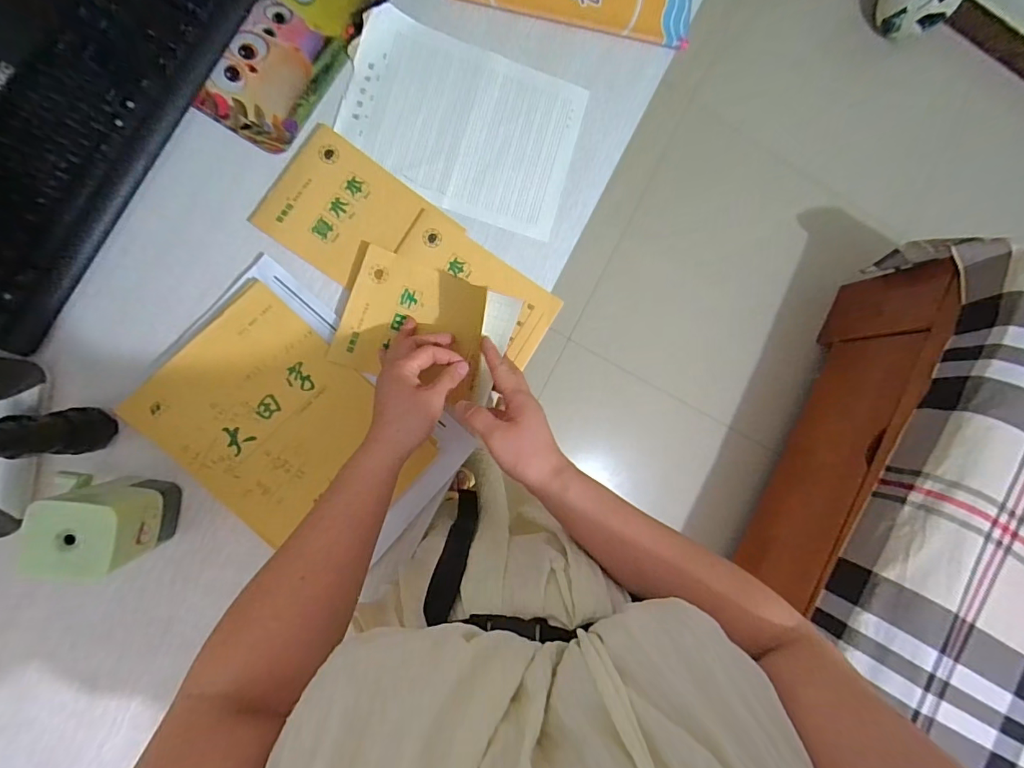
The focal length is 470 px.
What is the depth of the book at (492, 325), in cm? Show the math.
Edge pixels: (365, 253), (517, 318)
Actual size: about 17.2 cm
Apparent size = sqrt((517 - 365)^2 + (318 - 253)^2) = 165 px
Distance = focal length * actual size / apparent size = 470 * 17.2 / 165 = 49.0 cm
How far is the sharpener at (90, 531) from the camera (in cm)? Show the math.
Edge pixels: (20, 523), (178, 523)
Actual size: about 13.9 cm
Apparent size = 178 - 20 = 158 px
Distance = focal length * actual size / apparent size = 470 * 13.9 / 158 = 41.3 cm
